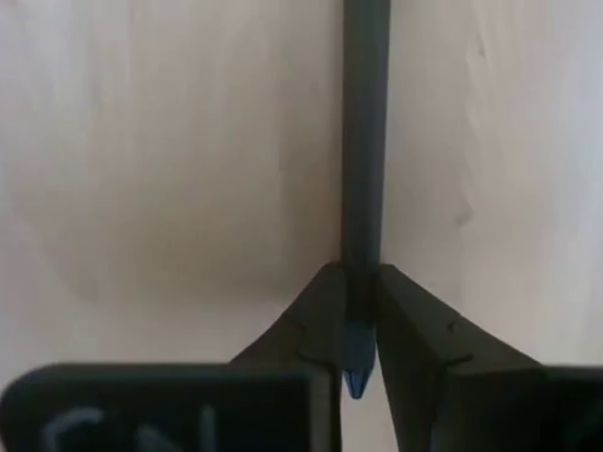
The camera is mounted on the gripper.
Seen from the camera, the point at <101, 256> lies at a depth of 0.089m.
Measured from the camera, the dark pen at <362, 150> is 0.078m away.
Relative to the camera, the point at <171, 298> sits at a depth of 0.092m.
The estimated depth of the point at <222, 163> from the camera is 0.079m.
